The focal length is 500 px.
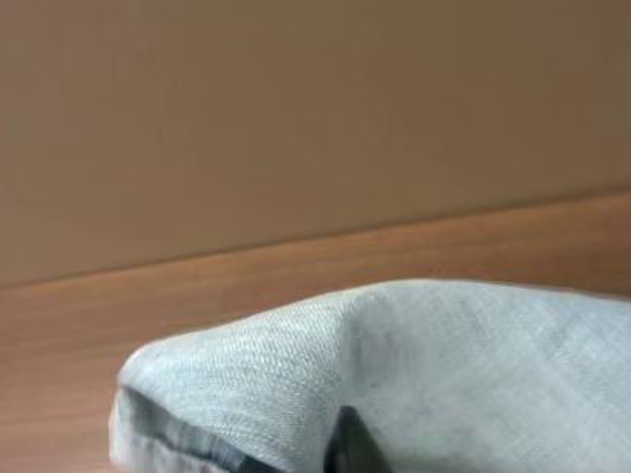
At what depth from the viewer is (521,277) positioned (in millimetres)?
379

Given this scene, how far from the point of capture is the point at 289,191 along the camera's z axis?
0.44 metres

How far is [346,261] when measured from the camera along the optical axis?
1.486 ft

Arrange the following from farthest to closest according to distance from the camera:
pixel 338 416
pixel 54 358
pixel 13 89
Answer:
pixel 54 358
pixel 13 89
pixel 338 416

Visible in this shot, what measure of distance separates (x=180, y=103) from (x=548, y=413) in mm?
325

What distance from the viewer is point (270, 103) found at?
1.242 feet

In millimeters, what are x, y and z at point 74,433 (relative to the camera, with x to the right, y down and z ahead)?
(-207, 169, 426)

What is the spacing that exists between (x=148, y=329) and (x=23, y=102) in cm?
22.6

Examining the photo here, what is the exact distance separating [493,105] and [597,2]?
0.09 metres

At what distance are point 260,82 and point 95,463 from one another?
1.069 ft

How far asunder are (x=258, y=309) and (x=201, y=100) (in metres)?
0.19

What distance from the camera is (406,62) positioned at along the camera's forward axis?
341mm

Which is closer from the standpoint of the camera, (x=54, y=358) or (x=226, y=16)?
(x=226, y=16)

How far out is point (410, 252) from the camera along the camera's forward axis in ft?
1.42

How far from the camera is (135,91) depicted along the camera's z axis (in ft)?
1.26

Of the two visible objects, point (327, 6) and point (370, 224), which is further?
point (370, 224)

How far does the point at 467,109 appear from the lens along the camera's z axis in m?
0.36

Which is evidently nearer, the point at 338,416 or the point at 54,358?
the point at 338,416

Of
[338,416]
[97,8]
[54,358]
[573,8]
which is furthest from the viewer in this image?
[54,358]

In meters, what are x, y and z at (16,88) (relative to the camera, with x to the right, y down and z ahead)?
(-0.234, -0.116, 0.393)

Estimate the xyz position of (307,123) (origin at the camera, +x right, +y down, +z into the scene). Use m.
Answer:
(-0.006, -0.087, 0.388)

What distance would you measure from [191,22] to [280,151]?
11.9 centimetres

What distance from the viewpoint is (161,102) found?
389mm
